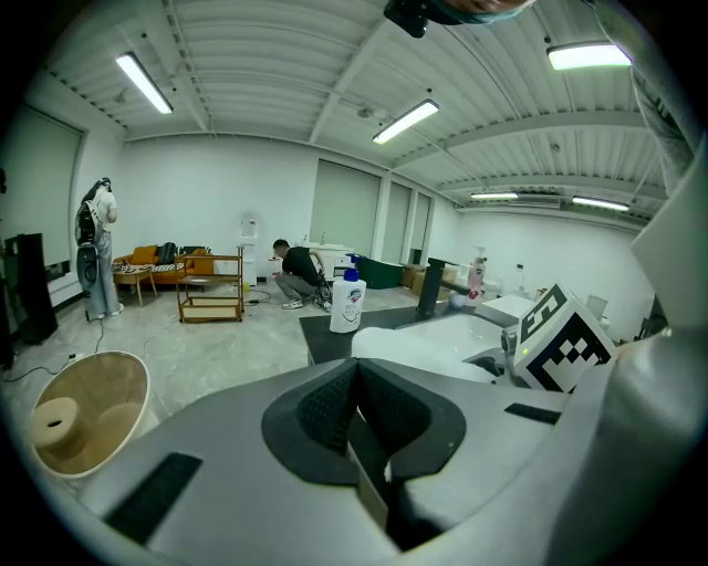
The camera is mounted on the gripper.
please estimate depth for the spot at x=246, y=303
Answer in a sentence.
Relative to the camera, the spot at x=246, y=303 sits at a depth of 1.99 metres.

Along the viewing direction, how far away is the spot at x=406, y=129? Answer in a sentence.
The distance from the camera to the spot at x=406, y=129 comes out to 2.09 metres.

Which is further off, the spot at x=438, y=321 or the spot at x=225, y=188? Answer in a sentence.
As for the spot at x=438, y=321 and the spot at x=225, y=188, the farther away is the spot at x=225, y=188.

Which one is closer up, the spot at x=238, y=302 or the spot at x=418, y=139? Answer in a sentence.
Comparing the spot at x=238, y=302 and the spot at x=418, y=139, the smaller distance from the camera belongs to the spot at x=238, y=302.

distance from camera to the spot at x=321, y=310? Answer in a sentence.
From where the picture was taken, the spot at x=321, y=310 is about 2.18 metres away.

If I drew a straight line from the spot at x=246, y=303 to the spot at x=438, y=321, how long would it be? Answer in a sentence.
In the real scene, the spot at x=246, y=303 and the spot at x=438, y=321 are separated by 2.29 metres, point to point.

